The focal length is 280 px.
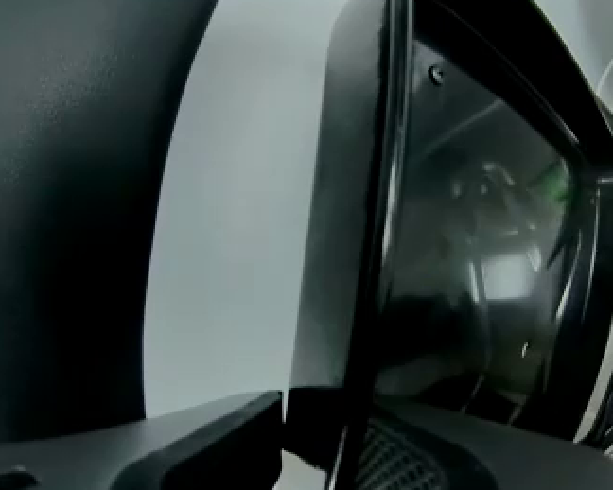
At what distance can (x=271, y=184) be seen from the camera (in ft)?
0.67

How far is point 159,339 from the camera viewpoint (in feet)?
0.57

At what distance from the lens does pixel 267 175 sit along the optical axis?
201 mm

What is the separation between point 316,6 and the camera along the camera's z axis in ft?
0.67

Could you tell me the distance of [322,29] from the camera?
20.7 cm

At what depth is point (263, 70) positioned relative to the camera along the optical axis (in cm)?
19.1

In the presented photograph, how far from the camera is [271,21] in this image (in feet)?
0.62
